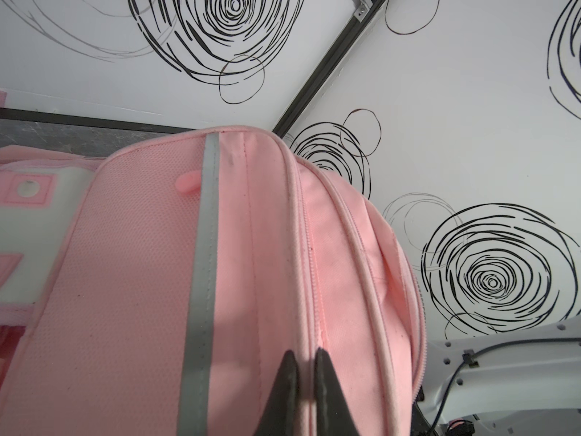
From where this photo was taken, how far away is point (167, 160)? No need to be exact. 0.17 meters
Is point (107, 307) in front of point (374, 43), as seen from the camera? yes
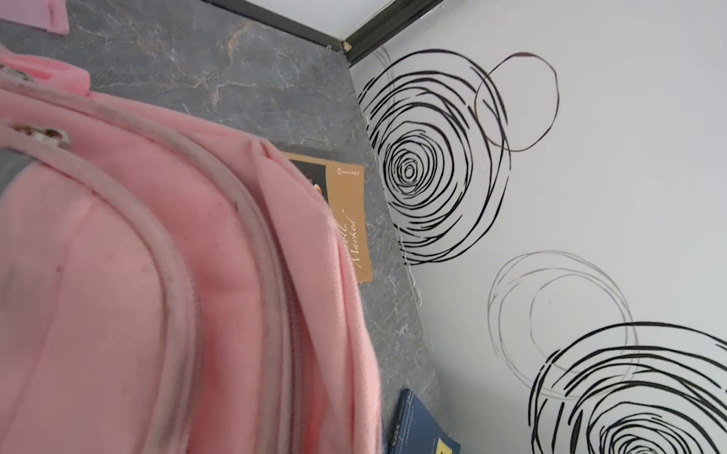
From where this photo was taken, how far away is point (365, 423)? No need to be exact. 0.09 meters
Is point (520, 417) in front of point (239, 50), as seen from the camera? no
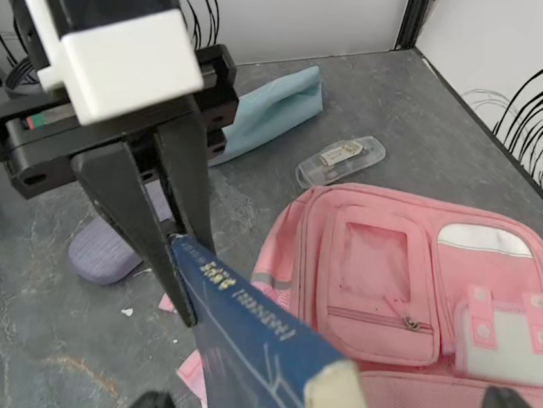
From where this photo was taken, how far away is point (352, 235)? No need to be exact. 0.45 meters
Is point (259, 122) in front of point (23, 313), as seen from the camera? no
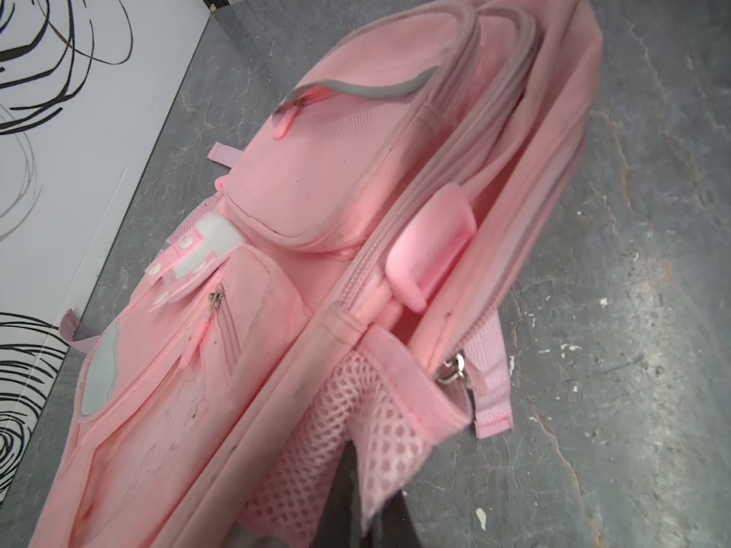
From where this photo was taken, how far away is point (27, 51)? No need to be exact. 0.39 meters
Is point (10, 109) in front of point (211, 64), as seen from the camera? yes
